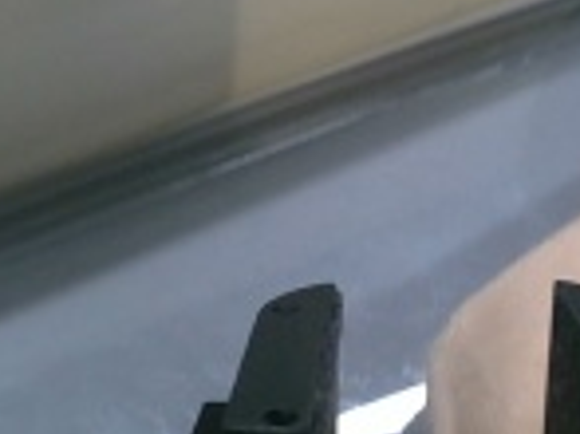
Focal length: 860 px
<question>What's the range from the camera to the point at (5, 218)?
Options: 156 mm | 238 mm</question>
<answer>156 mm</answer>
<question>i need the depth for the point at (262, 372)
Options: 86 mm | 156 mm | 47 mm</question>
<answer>86 mm</answer>
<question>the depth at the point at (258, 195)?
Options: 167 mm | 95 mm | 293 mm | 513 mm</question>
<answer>167 mm</answer>
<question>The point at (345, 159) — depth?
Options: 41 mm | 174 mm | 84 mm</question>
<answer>174 mm</answer>
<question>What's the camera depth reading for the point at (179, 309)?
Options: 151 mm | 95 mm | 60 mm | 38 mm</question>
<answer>151 mm</answer>
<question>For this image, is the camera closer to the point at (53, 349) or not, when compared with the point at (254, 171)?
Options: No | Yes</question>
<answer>Yes</answer>
